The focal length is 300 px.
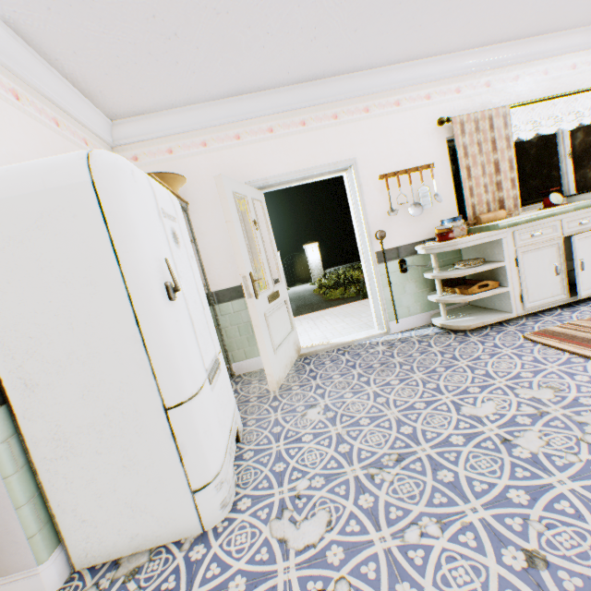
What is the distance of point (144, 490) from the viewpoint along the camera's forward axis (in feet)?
5.01

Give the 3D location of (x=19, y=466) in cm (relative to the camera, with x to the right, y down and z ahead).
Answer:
(-133, 82, 142)

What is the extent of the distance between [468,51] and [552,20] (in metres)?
0.88

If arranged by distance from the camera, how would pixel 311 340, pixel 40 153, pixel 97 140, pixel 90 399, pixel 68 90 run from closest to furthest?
pixel 90 399, pixel 40 153, pixel 68 90, pixel 97 140, pixel 311 340

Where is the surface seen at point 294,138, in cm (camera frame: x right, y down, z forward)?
(-2, -191, 358)

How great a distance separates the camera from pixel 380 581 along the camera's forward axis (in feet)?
3.82

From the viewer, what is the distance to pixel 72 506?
150cm

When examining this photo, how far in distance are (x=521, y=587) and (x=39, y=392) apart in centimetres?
214

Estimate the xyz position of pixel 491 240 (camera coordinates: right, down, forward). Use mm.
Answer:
(2124, -595, 3199)

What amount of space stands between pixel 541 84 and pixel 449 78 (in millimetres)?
1278

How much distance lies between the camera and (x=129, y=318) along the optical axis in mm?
1428

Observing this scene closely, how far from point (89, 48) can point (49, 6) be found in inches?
14.8

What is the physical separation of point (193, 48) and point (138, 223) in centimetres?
204

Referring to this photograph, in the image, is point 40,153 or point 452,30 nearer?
point 40,153

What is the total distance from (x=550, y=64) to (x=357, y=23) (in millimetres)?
2985

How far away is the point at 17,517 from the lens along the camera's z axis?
1.39 meters

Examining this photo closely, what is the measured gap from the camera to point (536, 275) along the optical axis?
331 cm

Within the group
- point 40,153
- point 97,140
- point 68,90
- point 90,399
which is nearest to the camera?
point 90,399

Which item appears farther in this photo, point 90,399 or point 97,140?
point 97,140

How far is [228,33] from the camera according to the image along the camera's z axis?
244 centimetres

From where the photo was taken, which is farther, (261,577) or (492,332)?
(492,332)

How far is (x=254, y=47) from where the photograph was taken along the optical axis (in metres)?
2.66

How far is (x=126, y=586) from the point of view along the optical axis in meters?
1.39
